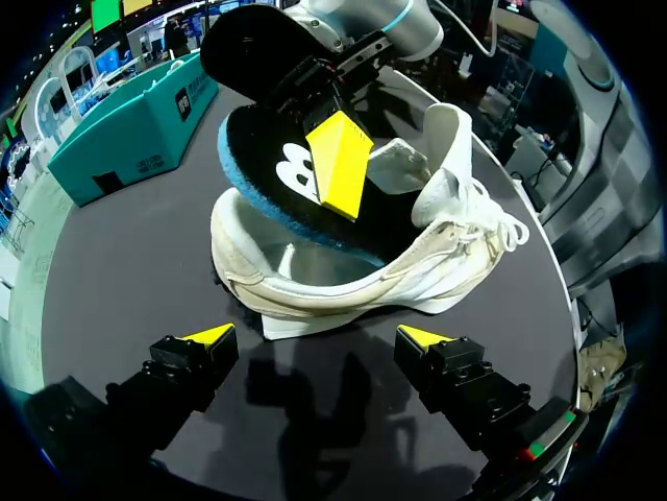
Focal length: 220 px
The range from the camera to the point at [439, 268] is 13.6 centimeters.
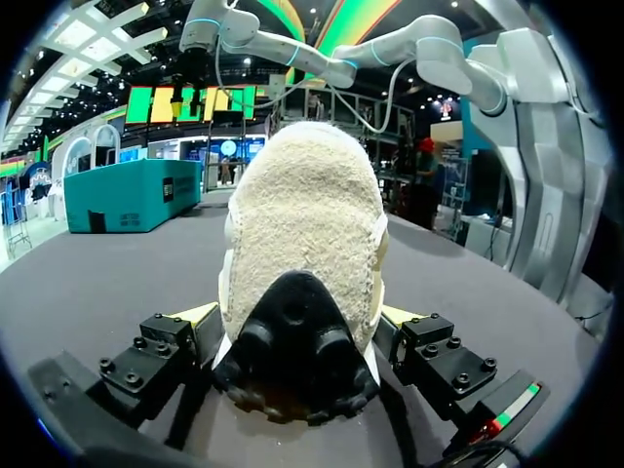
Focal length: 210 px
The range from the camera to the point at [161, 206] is 35.9 centimeters.
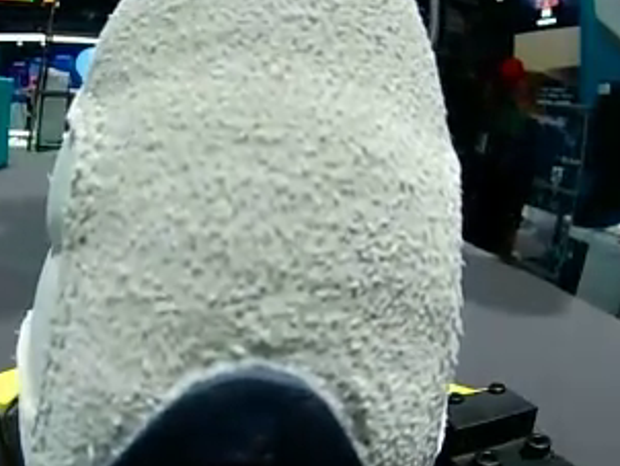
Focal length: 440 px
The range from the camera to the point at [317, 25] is 6.0 centimeters.
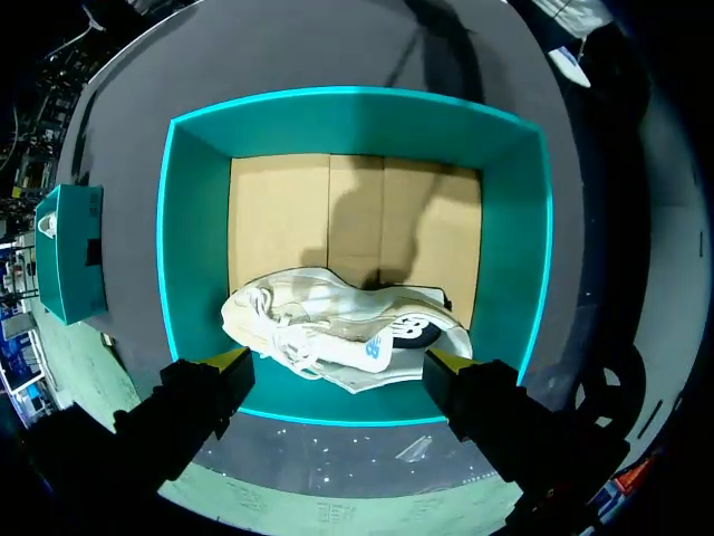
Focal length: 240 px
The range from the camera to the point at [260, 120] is 18.5 centimeters.
